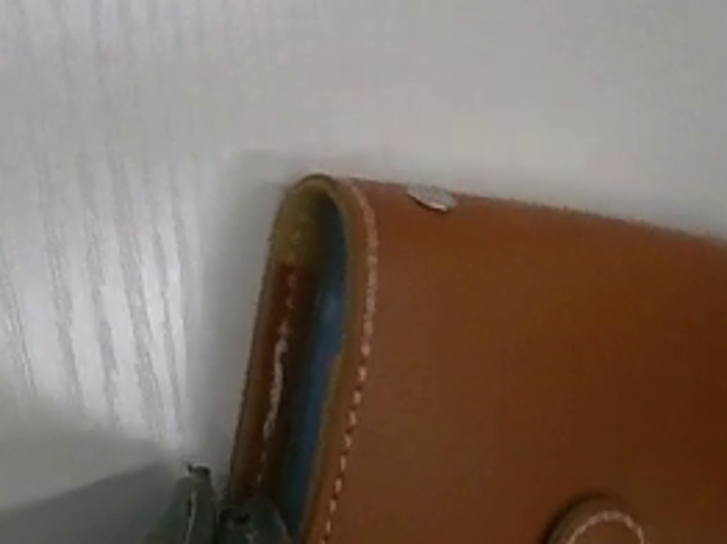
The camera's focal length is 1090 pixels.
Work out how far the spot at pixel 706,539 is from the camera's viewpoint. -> From where the picture was taken, the spot at pixel 706,539 is about 6.8 in away.
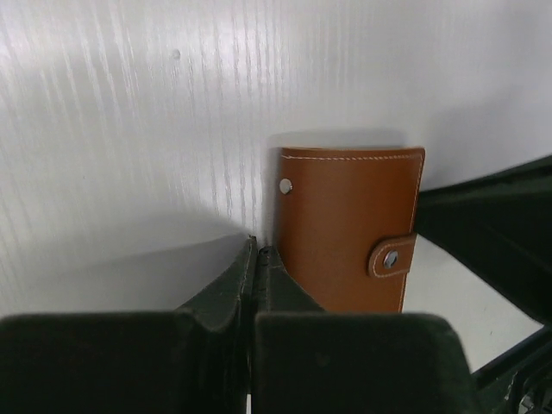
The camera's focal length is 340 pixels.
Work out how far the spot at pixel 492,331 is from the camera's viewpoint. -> From where the picture was taken, the spot at pixel 492,331 is about 11.4 in away.
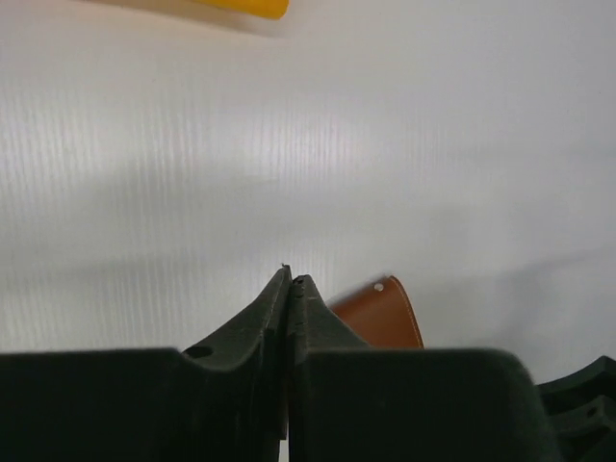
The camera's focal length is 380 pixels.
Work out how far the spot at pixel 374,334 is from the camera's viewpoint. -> From where the picture was taken, the spot at pixel 374,334 is about 10.3 in away.
